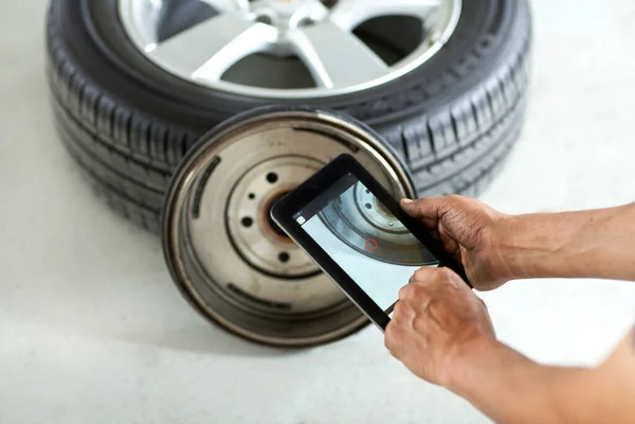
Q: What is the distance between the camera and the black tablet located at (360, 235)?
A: 43.3 inches.
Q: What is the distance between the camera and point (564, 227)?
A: 39.1 inches.
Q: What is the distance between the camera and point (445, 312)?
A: 37.2 inches.
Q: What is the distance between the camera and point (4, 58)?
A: 59.9 inches.
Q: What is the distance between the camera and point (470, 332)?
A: 36.1 inches.
